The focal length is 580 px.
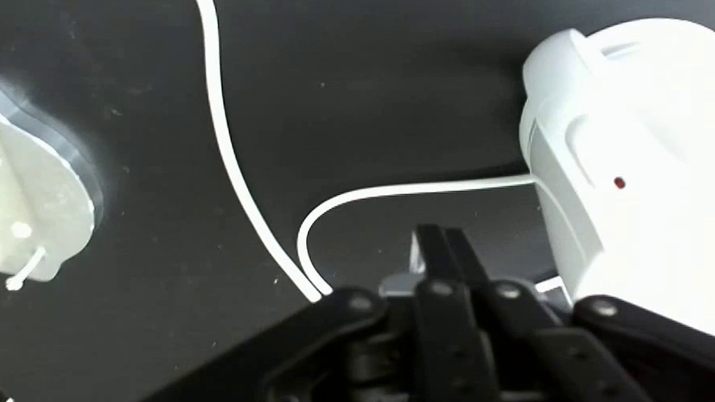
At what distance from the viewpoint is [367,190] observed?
448mm

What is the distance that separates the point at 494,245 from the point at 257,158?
198 mm

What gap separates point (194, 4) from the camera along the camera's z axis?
0.38 meters

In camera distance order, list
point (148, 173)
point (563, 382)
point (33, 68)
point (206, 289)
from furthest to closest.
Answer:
1. point (206, 289)
2. point (148, 173)
3. point (33, 68)
4. point (563, 382)

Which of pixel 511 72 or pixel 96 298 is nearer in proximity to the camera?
pixel 511 72

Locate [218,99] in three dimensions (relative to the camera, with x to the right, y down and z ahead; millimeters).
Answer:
(-98, -72, 412)

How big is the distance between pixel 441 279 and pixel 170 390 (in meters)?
0.07

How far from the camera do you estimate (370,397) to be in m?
0.12

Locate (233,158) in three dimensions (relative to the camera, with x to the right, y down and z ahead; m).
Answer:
(-0.094, -0.032, 0.439)

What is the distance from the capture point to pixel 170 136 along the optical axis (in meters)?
0.44

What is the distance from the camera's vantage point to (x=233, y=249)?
500 mm

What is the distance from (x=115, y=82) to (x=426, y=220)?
0.833ft

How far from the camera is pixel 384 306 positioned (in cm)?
12.2

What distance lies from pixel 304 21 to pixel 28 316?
432 mm

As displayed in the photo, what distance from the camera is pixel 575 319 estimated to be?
0.410 feet

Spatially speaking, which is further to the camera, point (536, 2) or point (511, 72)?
point (511, 72)

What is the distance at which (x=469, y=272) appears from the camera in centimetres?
14.2

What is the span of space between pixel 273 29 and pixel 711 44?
26.3cm

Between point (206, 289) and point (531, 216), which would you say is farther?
point (206, 289)

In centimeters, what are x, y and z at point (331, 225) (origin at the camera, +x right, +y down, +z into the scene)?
(-2.1, 2.0, 47.3)

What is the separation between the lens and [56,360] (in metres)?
0.62

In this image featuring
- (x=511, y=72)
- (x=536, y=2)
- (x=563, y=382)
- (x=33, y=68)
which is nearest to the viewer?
(x=563, y=382)

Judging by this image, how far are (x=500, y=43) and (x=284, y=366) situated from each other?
0.32 m
